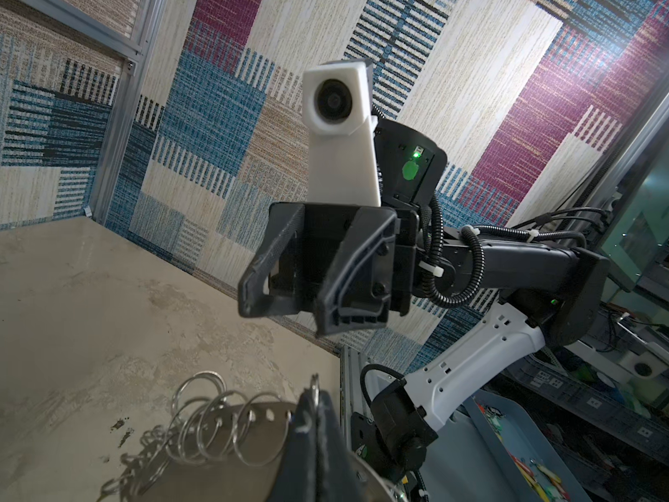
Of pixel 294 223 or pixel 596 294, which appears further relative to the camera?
pixel 596 294

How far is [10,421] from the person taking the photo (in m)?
0.277

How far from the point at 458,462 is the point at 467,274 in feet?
1.644

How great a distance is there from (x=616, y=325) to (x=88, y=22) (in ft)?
3.846

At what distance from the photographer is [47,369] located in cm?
33.5

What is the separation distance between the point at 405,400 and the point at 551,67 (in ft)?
2.180

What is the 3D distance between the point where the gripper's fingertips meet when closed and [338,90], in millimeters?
147

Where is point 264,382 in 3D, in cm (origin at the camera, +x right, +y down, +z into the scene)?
(-13.2, 22.4, 51.2)

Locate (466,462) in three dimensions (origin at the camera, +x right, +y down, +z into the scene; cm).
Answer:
(27.0, 41.1, 62.2)

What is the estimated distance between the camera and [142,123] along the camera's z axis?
638 millimetres

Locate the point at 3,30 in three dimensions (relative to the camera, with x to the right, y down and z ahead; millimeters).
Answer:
(-501, -313, 374)

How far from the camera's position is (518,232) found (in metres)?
0.395

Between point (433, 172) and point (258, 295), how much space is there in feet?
0.647

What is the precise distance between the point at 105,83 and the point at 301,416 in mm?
793

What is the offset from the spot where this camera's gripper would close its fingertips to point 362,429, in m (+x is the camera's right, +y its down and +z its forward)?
(0.057, 0.261, 0.443)

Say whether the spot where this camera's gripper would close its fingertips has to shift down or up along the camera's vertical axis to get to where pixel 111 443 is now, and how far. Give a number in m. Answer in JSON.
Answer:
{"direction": "down", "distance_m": 0.161}

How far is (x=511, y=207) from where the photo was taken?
673 millimetres

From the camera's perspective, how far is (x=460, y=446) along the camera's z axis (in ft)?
2.158

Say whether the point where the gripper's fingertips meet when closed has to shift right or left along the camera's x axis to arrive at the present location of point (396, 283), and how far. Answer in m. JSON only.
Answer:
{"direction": "right", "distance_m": 0.049}

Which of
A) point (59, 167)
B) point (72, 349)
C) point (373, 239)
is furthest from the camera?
point (59, 167)

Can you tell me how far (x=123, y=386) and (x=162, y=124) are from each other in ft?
1.791

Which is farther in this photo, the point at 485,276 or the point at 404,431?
the point at 404,431

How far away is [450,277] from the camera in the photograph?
28.0 centimetres

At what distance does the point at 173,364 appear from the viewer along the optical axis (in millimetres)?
440

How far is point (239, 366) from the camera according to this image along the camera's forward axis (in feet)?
1.682

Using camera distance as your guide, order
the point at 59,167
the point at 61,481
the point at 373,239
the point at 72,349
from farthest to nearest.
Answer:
the point at 59,167, the point at 72,349, the point at 61,481, the point at 373,239
